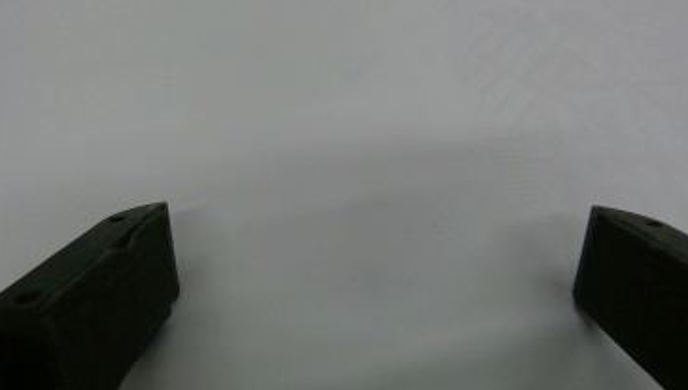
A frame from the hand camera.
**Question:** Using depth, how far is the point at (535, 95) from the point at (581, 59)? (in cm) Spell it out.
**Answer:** three centimetres

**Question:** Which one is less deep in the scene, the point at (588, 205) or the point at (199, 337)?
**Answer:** the point at (199, 337)

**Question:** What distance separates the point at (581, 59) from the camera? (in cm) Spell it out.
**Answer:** sixteen centimetres

